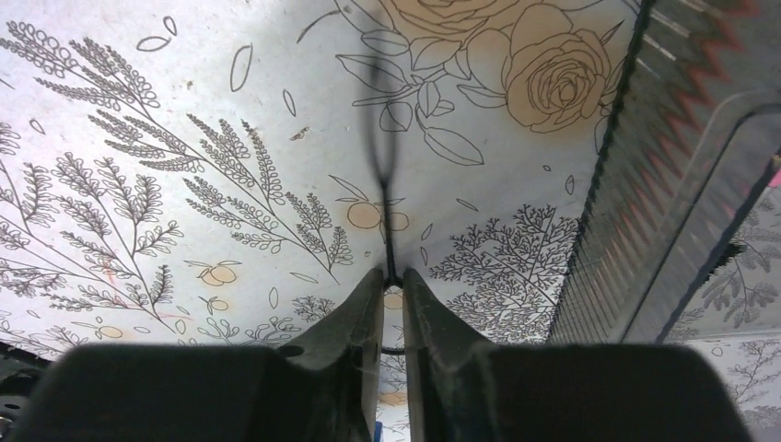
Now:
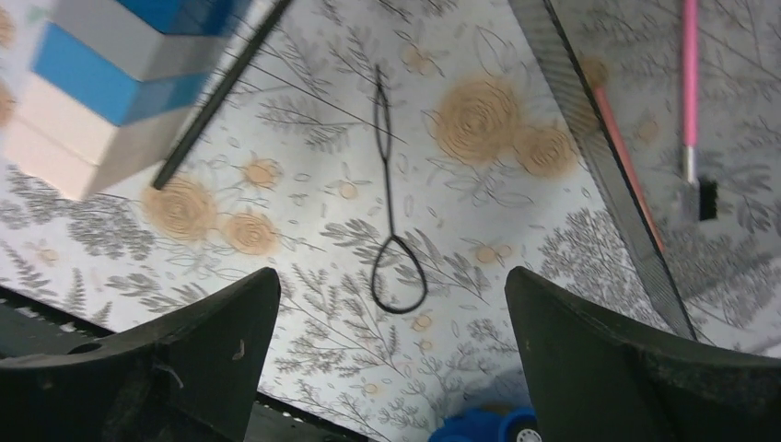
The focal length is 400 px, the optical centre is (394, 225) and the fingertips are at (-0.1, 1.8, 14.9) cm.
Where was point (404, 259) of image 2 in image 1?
[207, 171]
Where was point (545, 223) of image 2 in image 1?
[483, 205]
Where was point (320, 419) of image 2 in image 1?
[12, 349]
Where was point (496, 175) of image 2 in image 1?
[449, 87]
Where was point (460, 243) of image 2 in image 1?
[326, 182]
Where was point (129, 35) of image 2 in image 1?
out of view
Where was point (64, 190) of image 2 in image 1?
out of view
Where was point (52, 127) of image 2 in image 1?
out of view
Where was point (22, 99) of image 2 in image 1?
out of view
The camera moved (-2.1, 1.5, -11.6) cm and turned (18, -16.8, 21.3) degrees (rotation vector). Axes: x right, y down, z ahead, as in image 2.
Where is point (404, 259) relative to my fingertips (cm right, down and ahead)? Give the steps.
In image 1: (207, 171)
Lens distortion: small
With the camera's turn undone = (207, 171) rotated by (-18, 16.8, -21.3) degrees = (347, 342)
Disparity in y = 342 - 259 = 83 px
Pixels from centre = 342 - 225 = 117 px
Depth = (focal length * move down - pixels from centre * move ahead) / disparity = (400 * 1.5 - 117 * (-11.6)) / 83 = (600 - (-1357.2)) / 83 = 1957.2 / 83 = 23.6 cm
Right of the camera = (x - centre x) * depth / focal length = (404 - 394) * 23.6 / 400 = 0.6 cm
Down from the camera = (y - centre y) * depth / focal length = (259 - 225) * 23.6 / 400 = 2.0 cm
Offset = (right, down, depth) - fingertips = (0.6, 2.0, 23.6) - (-0.1, 1.8, 14.9) = (0.7, 0.2, 8.7) cm
Would closing now pinch that exact spot? no
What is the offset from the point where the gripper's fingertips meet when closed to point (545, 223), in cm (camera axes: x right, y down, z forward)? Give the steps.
In image 1: (483, 205)
Lens distortion: small
With the camera's turn undone = (483, 205) rotated by (-18, 16.8, -21.3) degrees = (630, 276)
Disparity in x = 630 - 545 = 85 px
Pixels from centre = 630 - 394 = 236 px
Depth = (focal length * move right - pixels from centre * move ahead) / disparity = (400 * (-2.1) - 236 * (-11.6)) / 85 = (-840 - (-2737.6)) / 85 = 1897.6 / 85 = 22.3 cm
Right of the camera = (x - centre x) * depth / focal length = (545 - 394) * 22.3 / 400 = 8.4 cm
Down from the camera = (y - centre y) * depth / focal length = (223 - 225) * 22.3 / 400 = -0.1 cm
Offset = (right, down, depth) - fingertips = (8.4, -0.1, 22.3) - (-0.1, 1.8, 14.9) = (8.5, -1.9, 7.4) cm
Would closing now pinch that exact spot? no
